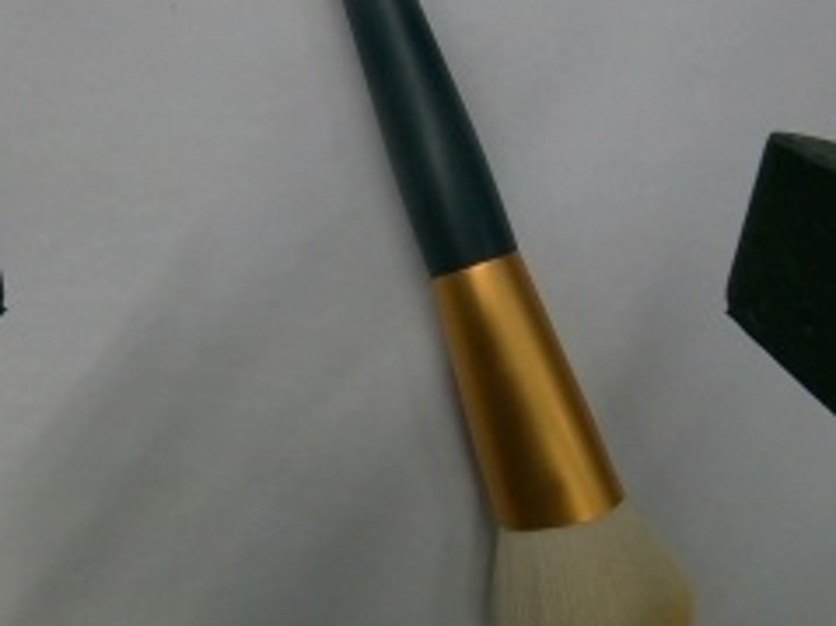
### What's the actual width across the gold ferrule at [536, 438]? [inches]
Just about 0.8 inches.

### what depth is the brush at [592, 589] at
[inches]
I'd say 5.1 inches.

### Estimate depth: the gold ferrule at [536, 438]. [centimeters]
I'd estimate 13.2 centimeters.

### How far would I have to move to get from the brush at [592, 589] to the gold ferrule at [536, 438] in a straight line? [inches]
It's about 1.1 inches.

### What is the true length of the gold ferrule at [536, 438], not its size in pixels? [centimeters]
Roughly 4.6 centimeters at its longest.

